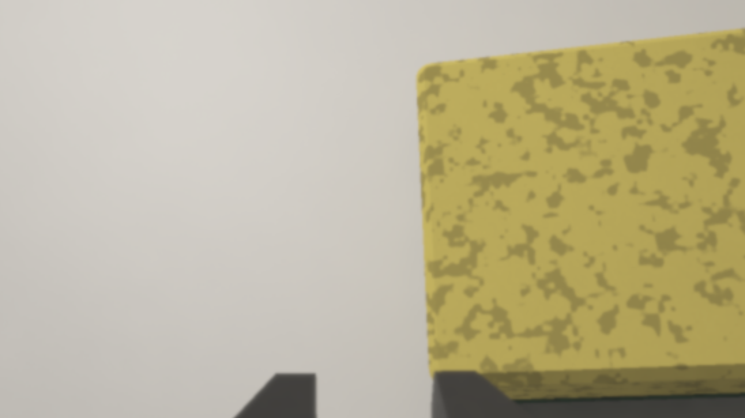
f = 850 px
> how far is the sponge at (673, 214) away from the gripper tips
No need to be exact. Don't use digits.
Three inches
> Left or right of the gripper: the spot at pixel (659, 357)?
Right
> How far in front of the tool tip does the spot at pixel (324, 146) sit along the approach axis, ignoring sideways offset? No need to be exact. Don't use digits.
Four inches
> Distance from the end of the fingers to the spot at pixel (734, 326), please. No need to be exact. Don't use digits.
Three inches
